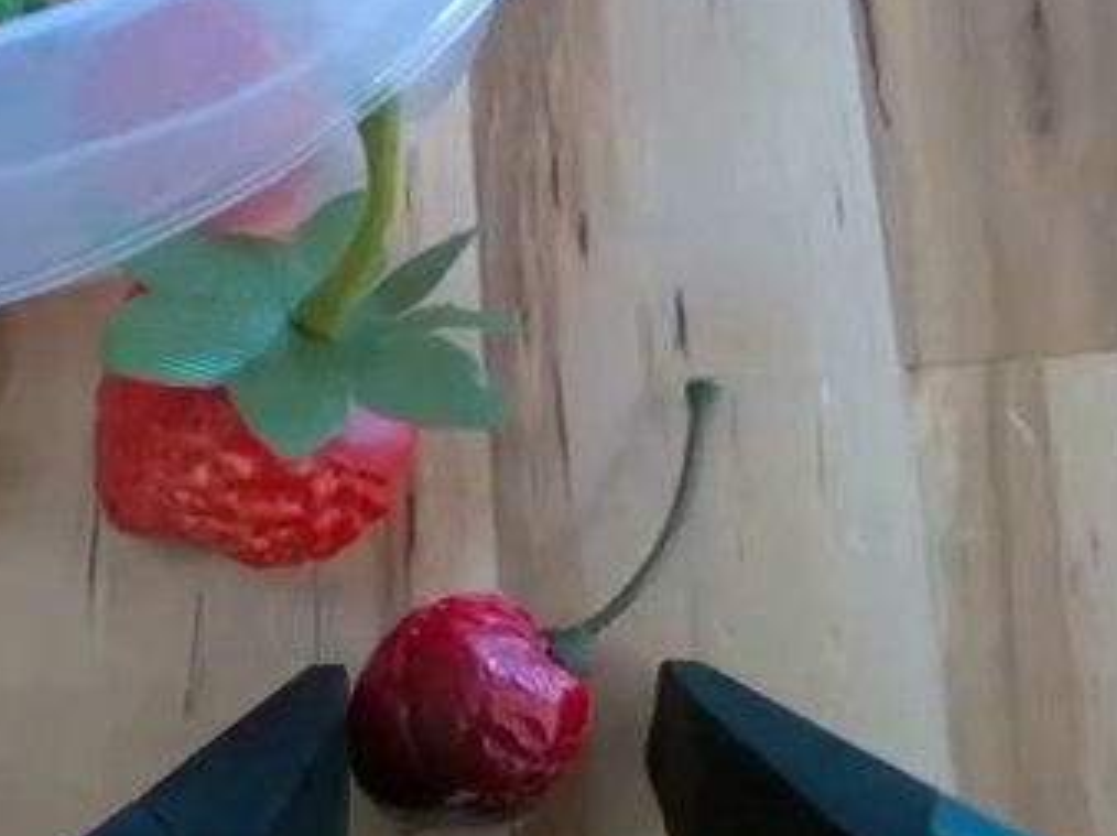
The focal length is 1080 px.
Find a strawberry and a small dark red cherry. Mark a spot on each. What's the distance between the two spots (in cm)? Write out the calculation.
Strawberry: at (249, 460), depth ≈ 10.6 cm
Small dark red cherry: at (464, 705), depth ≈ 9.8 cm
Difference in the image plane ≈ 3.1 cm
Depth difference = 10.6 − 9.8 = 0.8 cm
Total distance = √(difference in the image plane² + depth difference²) = √(3.1² + 0.8²) = 3.2 cm
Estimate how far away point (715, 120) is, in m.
0.126
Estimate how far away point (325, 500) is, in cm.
10.7
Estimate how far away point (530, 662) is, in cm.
10.0
